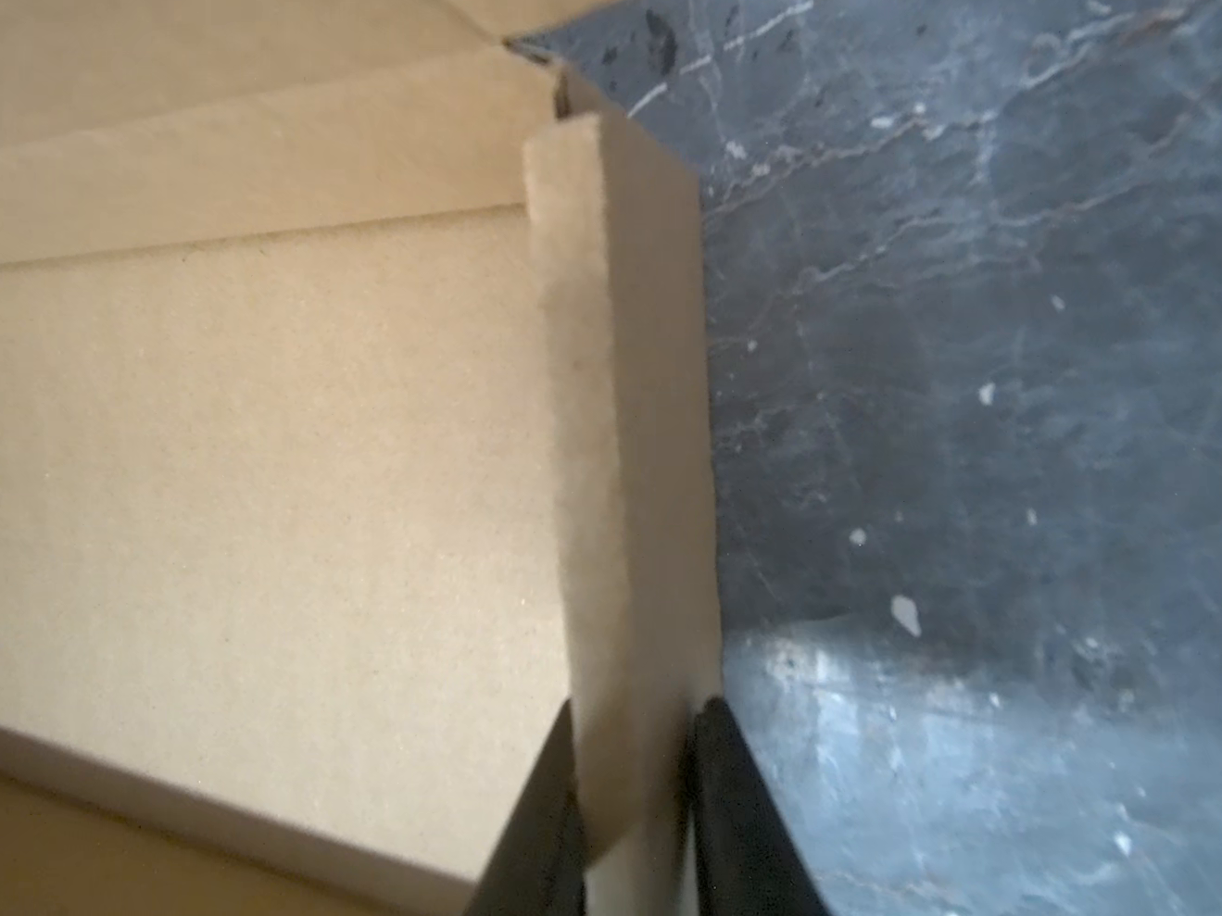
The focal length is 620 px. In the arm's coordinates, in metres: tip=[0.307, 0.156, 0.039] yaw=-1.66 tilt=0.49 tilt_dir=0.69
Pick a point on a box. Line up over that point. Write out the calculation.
Box: at (230, 488)
Spot straight below the gripper: (692, 630)
Error right in the picture ≈ -0.115 m
Error up in the picture ≈ 0.017 m
Picture right, in the arm's axes = (cos(yaw), sin(yaw)) = (cos(-1.66), sin(-1.66)) = (-0.089, -0.996)
Picture up, in the arm's axes = (-sin(yaw), cos(yaw)) = (0.996, -0.089)
Move = error right · picture right + error up · picture up = -0.115 · (-0.089, -0.996) + 0.017 · (0.996, -0.089) = (0.027, 0.113) m
New position = tip + move = (0.307, 0.156) + (0.027, 0.113) = (0.334, 0.269) m
Distance to move = √(0.027² + 0.113²) = 0.116 m
Lined up before moving (within 0.02 m)? 0.116 ≥ 0.02, so no
